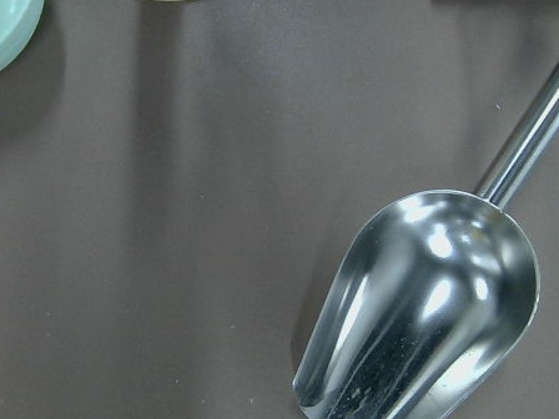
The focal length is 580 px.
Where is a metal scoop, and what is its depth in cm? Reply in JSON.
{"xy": [429, 303], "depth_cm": 30.5}
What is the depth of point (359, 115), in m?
0.341
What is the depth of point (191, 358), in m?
0.327
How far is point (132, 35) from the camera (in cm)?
34.7
